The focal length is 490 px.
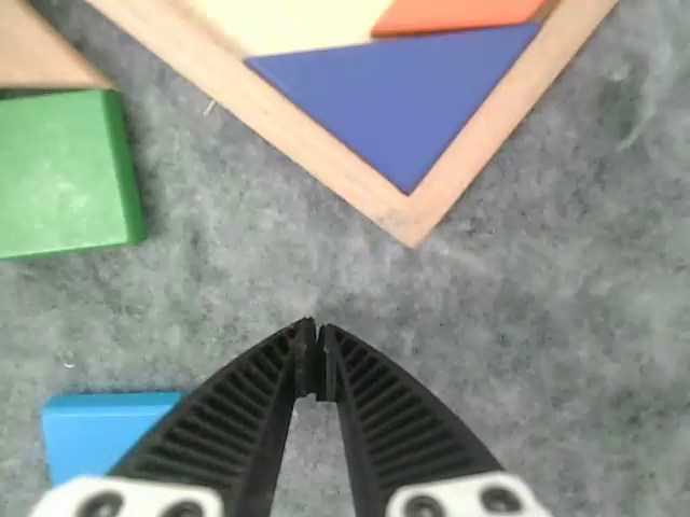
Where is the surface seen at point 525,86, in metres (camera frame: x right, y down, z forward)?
(0.044, -0.040, 0.117)

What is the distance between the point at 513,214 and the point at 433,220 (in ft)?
0.078

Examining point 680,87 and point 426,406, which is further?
point 680,87

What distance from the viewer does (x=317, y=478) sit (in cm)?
14.3

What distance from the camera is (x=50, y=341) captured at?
0.435 ft

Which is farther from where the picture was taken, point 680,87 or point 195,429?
point 680,87

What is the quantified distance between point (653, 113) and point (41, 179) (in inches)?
5.99

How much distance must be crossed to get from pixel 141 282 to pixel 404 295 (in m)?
0.070

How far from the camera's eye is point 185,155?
4.89 inches

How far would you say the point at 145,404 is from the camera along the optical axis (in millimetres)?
129

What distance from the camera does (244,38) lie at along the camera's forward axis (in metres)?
0.117

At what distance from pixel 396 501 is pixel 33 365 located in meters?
0.109

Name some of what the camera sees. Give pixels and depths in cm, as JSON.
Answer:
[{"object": "light blue triangle", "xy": [104, 430], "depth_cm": 12.8}, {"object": "dark blue triangle", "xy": [419, 96], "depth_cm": 11.7}, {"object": "green square", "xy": [66, 179], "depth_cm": 11.6}]

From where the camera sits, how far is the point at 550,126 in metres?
0.126

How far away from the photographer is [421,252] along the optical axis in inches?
5.16

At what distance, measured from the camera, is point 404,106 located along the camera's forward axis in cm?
11.7

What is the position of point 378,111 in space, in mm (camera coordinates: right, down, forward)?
(9, -34, 117)

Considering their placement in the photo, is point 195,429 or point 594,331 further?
point 594,331
